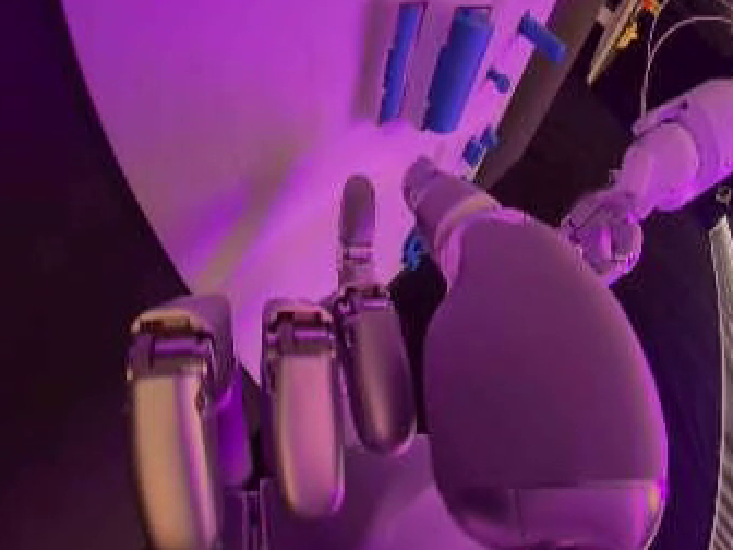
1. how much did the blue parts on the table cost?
Can't tell from a photo.
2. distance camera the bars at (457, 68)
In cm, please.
Roughly 14.3 cm
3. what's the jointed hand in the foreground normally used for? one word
Grasping
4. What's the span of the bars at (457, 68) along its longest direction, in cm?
Roughly 6.5 cm
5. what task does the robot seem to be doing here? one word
Reaching
